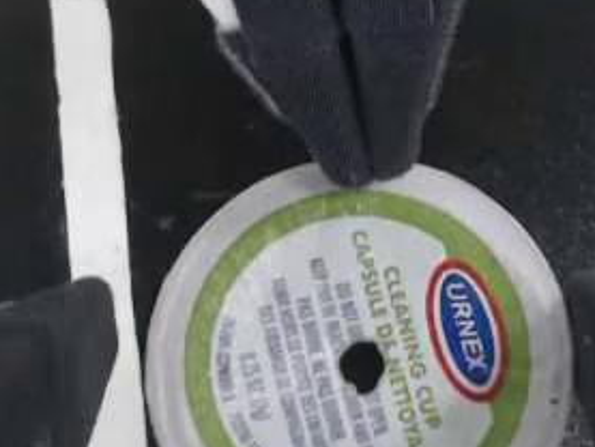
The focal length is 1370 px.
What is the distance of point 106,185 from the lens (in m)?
0.21

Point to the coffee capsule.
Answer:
(353, 362)

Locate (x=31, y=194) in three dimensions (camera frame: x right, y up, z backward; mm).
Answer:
(-40, 4, -207)

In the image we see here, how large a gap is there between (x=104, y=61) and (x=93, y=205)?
0.02m

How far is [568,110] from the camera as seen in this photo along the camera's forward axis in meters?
0.20

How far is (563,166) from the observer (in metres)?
0.20

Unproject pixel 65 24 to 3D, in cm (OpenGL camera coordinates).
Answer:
(-3.6, 3.1, -21.3)

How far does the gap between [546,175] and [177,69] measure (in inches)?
2.28

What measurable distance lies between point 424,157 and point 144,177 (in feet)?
0.14

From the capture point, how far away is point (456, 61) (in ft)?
0.68

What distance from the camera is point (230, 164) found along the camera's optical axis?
205mm

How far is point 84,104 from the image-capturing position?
209 mm

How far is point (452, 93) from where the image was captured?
205mm

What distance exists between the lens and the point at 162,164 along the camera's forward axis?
0.677ft
